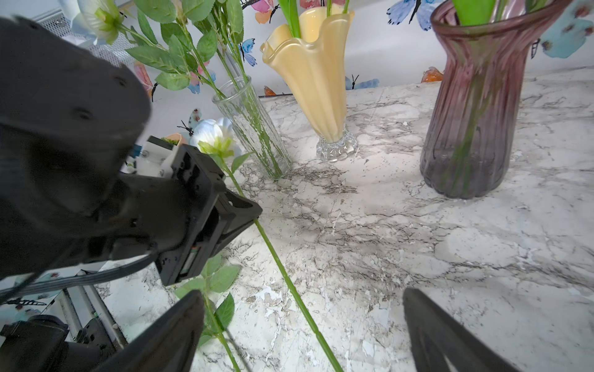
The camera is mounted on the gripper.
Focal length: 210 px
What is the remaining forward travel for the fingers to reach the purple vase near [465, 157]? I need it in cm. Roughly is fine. 18 cm
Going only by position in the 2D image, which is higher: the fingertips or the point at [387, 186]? the point at [387, 186]
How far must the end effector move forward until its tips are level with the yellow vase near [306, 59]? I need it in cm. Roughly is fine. 26 cm
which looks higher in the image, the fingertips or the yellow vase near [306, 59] the yellow vase near [306, 59]
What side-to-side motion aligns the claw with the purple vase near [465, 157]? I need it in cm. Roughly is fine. right by 20 cm
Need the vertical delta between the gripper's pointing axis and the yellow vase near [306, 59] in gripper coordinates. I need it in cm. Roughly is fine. up by 10 cm
